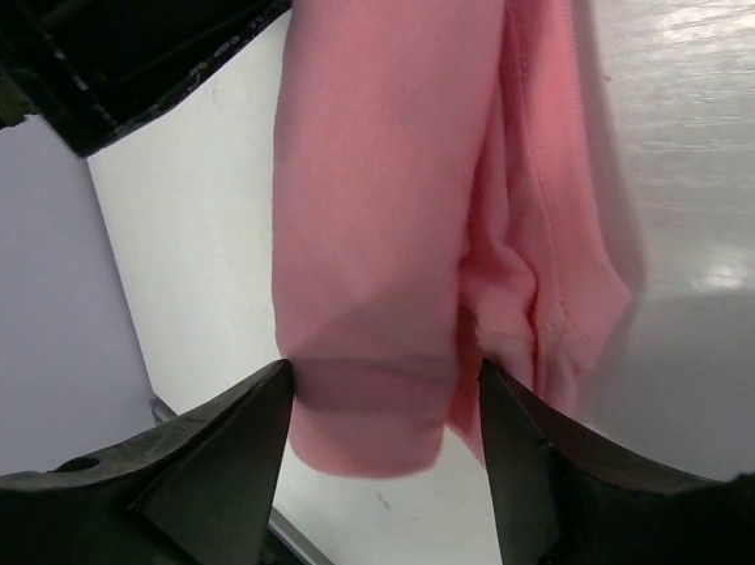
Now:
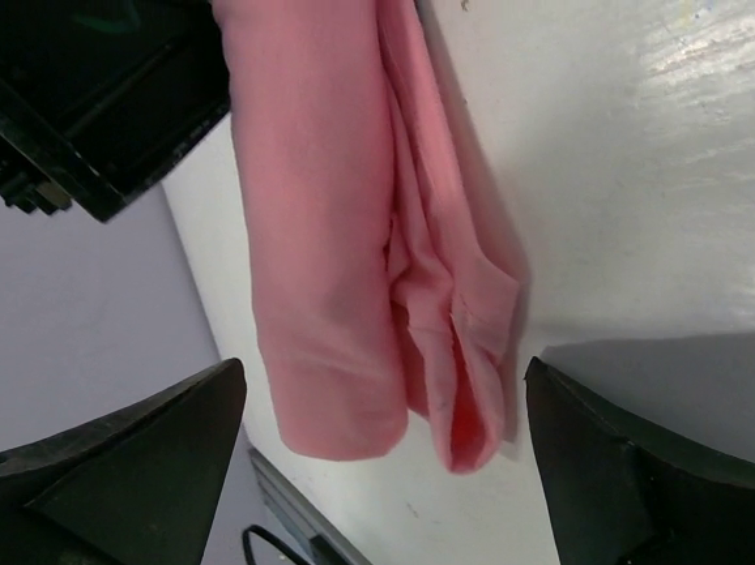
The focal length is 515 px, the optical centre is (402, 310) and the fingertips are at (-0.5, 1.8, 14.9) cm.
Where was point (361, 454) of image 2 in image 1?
[386, 473]
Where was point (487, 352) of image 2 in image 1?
[576, 365]
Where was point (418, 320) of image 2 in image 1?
[497, 324]
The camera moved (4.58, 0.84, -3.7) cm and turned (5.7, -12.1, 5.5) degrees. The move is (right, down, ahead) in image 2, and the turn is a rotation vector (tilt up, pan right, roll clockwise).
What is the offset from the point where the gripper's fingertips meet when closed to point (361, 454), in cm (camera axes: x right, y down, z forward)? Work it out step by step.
In image 1: (386, 473)
Lens distortion: small
Corrected for the turn = (386, 473) rotated by (-5.7, 12.1, -5.5) degrees = (517, 531)
Disparity in x = 517 − 361 = 156 px
Pixels from centre = 517 − 402 = 115 px
Depth = (focal length × move right − pixels from centre × move ahead) / disparity = (515 × 4.58 − 115 × (-3.7)) / 156 = (2358.7 − (-425.5)) / 156 = 2784.2 / 156 = 17.8 cm
Right of the camera = (x − centre x) × depth / focal length = (361 − 402) × 17.8 / 515 = -1.4 cm
Down from the camera = (y − centre y) × depth / focal length = (454 − 310) × 17.8 / 515 = 5.0 cm
From the fingertips = (right, down, depth) − fingertips = (-1.4, 5.0, 17.8) − (-0.5, 1.8, 14.9) = (-0.9, 3.2, 2.9) cm
If I closed now, would that point be between the fingertips? no
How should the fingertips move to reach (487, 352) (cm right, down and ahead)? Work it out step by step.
In image 1: (576, 365)
Lens distortion: small
Corrected for the turn = (576, 365) rotated by (-5.7, 12.1, -5.5) degrees = (720, 401)
Disparity in x = 720 − 487 = 233 px
Pixels from centre = 720 − 402 = 318 px
Depth = (focal length × move right − pixels from centre × move ahead) / disparity = (515 × 4.58 − 318 × (-3.7)) / 233 = (2358.7 − (-1176.6)) / 233 = 3535.3 / 233 = 15.2 cm
Right of the camera = (x − centre x) × depth / focal length = (487 − 402) × 15.2 / 515 = 2.5 cm
Down from the camera = (y − centre y) × depth / focal length = (352 − 310) × 15.2 / 515 = 1.2 cm
From the fingertips = (right, down, depth) − fingertips = (2.5, 1.2, 15.2) − (-0.5, 1.8, 14.9) = (3.0, -0.6, 0.3) cm
If I closed now, would that point be between the fingertips? maybe
